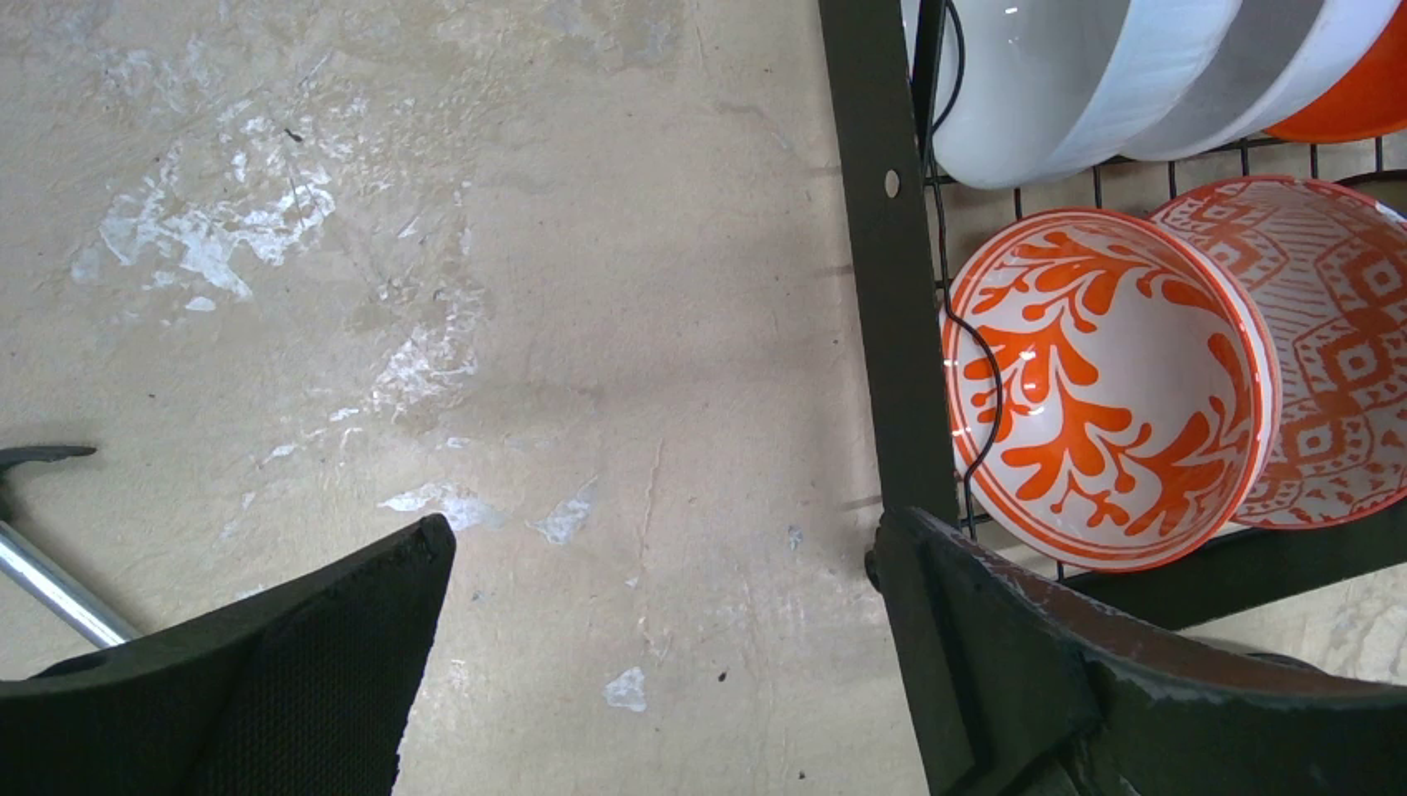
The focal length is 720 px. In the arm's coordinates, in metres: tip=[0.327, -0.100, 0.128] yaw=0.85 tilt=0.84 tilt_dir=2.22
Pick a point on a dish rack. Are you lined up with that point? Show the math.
Dish rack: at (1253, 567)
Spot straight below the gripper: (623, 467)
Error right in the image ≈ 0.231 m
Error up in the image ≈ -0.037 m
Image right, in the arm's axes = (cos(yaw), sin(yaw)) = (cos(0.85), sin(0.85)) = (0.660, 0.751)
Image up, in the arm's axes = (-sin(yaw), cos(yaw)) = (-0.751, 0.660)
Move = error right × image right + error up × image up = 0.231 × (0.660, 0.751) + (-0.037) × (-0.751, 0.660) = (0.180, 0.149) m
Target = tip + move = (0.327, -0.100) + (0.180, 0.149) = (0.507, 0.049) m
Distance to move = √(0.180² + 0.149²) = 0.234 m
Lined up (within 0.02 m)? 0.234 ≥ 0.02, so no
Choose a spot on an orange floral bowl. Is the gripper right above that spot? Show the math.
Orange floral bowl: at (1115, 322)
Spot straight below the gripper: (623, 467)
Error right in the image ≈ 0.167 m
Error up in the image ≈ 0.054 m
Image right, in the arm's axes = (cos(yaw), sin(yaw)) = (cos(0.85), sin(0.85)) = (0.660, 0.751)
Image up, in the arm's axes = (-sin(yaw), cos(yaw)) = (-0.751, 0.660)
Move = error right × image right + error up × image up = 0.167 × (0.660, 0.751) + 0.054 × (-0.751, 0.660) = (0.070, 0.161) m
Target = tip + move = (0.327, -0.100) + (0.070, 0.161) = (0.397, 0.061) m
Distance to move = √(0.070² + 0.161²) = 0.176 m
Lined up (within 0.02 m)? 0.176 ≥ 0.02, so no
